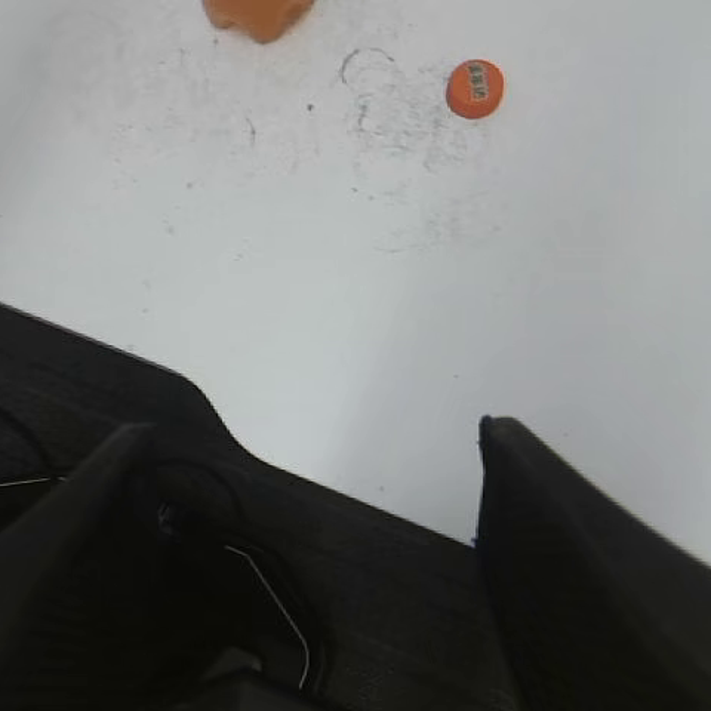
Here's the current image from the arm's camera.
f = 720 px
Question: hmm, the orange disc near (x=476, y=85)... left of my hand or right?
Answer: right

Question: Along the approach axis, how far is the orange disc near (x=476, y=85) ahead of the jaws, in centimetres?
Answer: 30 cm

